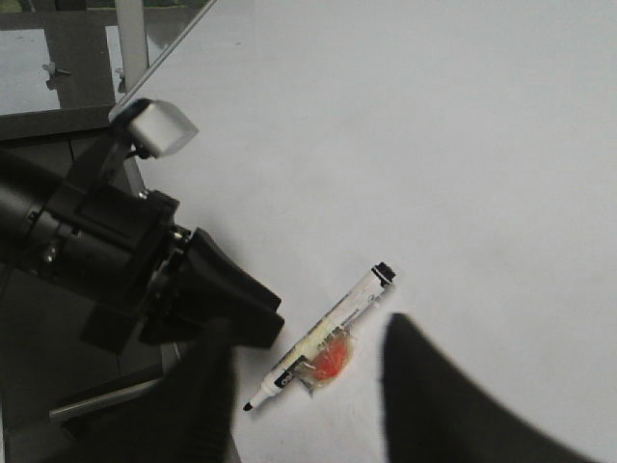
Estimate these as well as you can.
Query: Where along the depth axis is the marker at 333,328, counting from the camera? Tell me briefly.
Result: The depth of the marker at 333,328 is 30.6 cm.
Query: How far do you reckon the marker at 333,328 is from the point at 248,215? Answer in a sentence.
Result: The estimated distance from the point at 248,215 to the marker at 333,328 is 17.0 cm.
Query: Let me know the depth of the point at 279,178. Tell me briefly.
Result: The depth of the point at 279,178 is 43.7 cm.
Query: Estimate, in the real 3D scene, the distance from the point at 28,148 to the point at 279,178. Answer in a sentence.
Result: Measured point to point, the point at 28,148 and the point at 279,178 are 54.8 cm apart.
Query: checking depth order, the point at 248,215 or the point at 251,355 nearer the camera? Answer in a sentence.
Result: In the comparison between the point at 248,215 and the point at 251,355, the closer to the camera is the point at 251,355.
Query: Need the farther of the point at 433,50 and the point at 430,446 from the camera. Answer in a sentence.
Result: Comparing the point at 433,50 with the point at 430,446, the object at greater depth is the point at 433,50.
